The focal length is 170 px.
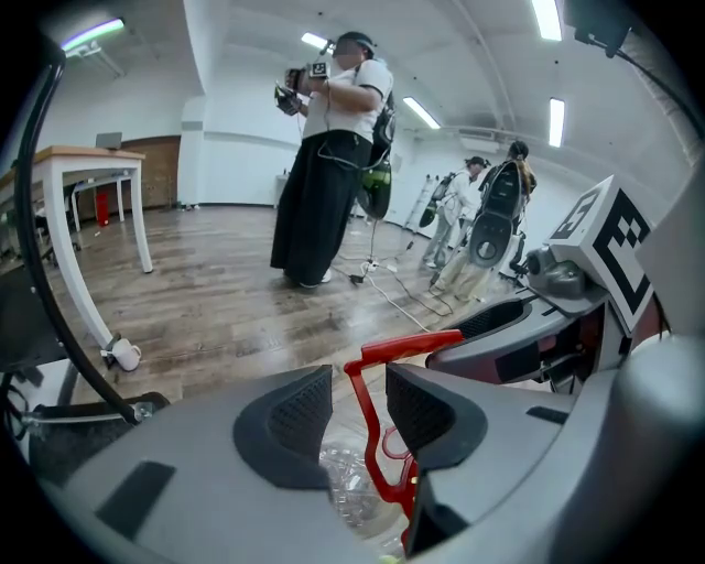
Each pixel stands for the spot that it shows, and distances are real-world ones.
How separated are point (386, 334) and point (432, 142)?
5954 millimetres

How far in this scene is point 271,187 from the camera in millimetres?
3274

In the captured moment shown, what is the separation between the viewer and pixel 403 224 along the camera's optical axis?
5.42m

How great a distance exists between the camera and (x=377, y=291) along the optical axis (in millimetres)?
1269

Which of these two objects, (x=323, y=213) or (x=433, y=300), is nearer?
(x=323, y=213)

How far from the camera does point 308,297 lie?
0.98 m

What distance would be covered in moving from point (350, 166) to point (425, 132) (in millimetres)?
5267

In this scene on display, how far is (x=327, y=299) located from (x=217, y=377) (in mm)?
696

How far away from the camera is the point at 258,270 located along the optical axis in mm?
1095

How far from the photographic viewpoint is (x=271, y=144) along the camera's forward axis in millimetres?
2724

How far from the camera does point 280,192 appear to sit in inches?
135.33

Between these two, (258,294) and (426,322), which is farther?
(426,322)

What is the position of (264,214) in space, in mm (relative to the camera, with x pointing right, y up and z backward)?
(-1772, 1268, -2803)

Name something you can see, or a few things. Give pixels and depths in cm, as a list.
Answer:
- long black skirt [318,188]: 75.3 cm

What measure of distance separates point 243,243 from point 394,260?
5.639ft

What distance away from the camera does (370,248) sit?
7.504 feet

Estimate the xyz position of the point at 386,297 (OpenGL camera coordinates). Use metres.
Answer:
(0.203, -0.125, -1.222)

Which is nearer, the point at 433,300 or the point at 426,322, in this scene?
the point at 426,322
